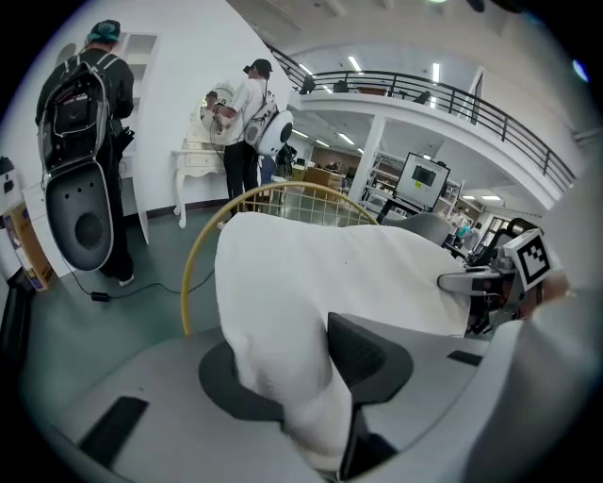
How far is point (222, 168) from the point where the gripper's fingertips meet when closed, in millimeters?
1677

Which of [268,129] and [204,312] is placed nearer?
[204,312]

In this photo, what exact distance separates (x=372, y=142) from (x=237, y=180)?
287.8 cm

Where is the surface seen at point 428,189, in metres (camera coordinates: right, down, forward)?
(1.160, -0.504, 1.041)

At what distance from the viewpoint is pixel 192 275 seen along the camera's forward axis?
2.680 ft

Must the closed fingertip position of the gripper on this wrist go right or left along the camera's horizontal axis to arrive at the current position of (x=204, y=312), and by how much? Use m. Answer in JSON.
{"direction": "left", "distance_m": 0.556}

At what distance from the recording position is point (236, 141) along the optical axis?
985 mm

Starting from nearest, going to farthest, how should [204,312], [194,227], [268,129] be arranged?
[204,312] → [268,129] → [194,227]

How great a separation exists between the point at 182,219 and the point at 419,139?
16.479ft

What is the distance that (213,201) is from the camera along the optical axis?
173.3 centimetres

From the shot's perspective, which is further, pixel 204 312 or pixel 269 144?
pixel 269 144

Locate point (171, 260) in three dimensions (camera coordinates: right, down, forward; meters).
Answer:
(-1.012, 0.138, 0.856)

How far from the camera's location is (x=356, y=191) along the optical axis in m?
2.973

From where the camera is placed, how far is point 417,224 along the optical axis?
0.704 meters

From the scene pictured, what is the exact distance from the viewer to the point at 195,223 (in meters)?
1.345

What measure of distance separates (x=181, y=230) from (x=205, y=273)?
2.318ft

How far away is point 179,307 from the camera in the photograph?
614mm

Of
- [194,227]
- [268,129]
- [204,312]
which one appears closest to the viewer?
[204,312]

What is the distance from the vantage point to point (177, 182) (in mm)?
1011

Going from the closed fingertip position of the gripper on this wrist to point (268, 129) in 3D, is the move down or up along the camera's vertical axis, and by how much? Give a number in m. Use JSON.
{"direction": "up", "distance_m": 0.942}

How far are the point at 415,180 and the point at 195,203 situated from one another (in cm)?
249.0

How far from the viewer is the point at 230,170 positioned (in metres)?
1.114

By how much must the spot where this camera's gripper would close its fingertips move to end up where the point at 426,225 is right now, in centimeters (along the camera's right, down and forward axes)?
(69.5, -15.1, 56.3)

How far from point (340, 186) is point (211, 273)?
401.0 centimetres

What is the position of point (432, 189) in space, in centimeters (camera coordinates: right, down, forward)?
(119.5, -50.0, 101.2)

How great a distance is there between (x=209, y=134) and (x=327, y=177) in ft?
9.406

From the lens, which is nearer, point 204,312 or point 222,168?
point 204,312
